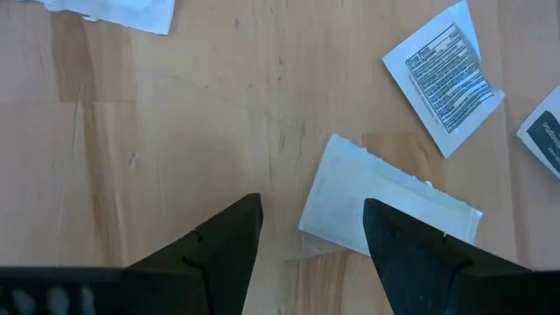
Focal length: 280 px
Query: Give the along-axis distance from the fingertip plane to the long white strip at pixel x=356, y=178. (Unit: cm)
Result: 1.2 centimeters
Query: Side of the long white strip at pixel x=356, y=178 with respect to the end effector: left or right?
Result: right
